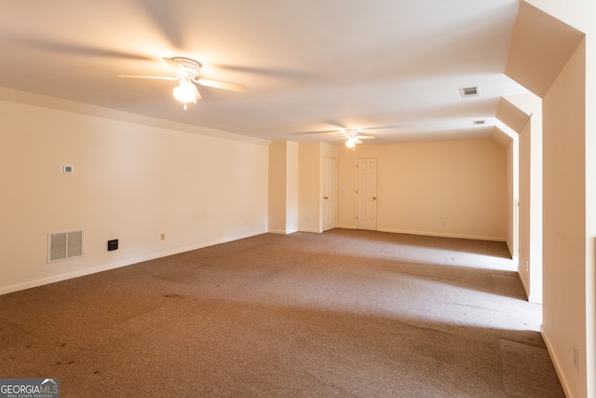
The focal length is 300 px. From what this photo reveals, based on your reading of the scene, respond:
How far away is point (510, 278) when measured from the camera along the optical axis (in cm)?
456

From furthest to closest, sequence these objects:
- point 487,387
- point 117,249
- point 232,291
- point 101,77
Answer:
point 117,249
point 232,291
point 101,77
point 487,387

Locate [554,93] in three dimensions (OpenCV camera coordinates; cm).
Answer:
(199, -82, 235)

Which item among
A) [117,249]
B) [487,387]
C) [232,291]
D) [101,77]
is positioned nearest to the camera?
[487,387]

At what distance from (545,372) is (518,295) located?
1.83 m

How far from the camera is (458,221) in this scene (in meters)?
7.85

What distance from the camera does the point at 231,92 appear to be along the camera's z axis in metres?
3.76

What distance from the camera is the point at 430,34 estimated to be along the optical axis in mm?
2273

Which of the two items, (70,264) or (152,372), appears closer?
(152,372)

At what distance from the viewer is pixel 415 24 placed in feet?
7.04

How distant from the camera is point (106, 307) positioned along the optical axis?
11.1 ft

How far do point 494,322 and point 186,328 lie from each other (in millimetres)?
3108

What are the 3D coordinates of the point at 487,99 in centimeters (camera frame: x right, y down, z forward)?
(250, -131, 398)

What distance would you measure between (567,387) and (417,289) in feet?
6.82

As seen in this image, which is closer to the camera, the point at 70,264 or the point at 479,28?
the point at 479,28

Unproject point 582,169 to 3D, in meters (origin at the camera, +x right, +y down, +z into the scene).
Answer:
(1.62, -0.17, 1.73)

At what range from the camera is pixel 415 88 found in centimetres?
355

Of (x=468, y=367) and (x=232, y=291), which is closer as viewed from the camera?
(x=468, y=367)

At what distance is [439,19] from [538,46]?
2.39ft

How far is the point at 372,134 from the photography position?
6949mm

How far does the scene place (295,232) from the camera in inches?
332

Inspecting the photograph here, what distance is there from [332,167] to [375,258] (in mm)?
3995

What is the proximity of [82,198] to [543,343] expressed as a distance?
5.86 metres
